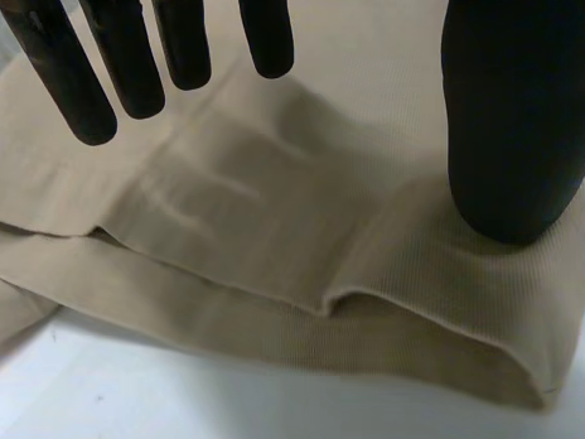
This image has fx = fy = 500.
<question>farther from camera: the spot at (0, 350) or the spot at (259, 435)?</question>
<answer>the spot at (0, 350)</answer>
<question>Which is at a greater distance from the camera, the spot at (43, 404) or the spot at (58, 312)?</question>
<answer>the spot at (58, 312)</answer>
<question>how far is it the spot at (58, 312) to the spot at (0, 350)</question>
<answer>1.2in</answer>
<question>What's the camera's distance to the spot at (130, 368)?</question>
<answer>6.3in</answer>
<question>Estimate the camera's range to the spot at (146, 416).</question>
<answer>5.8in</answer>
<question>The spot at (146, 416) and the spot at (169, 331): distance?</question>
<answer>1.0in</answer>
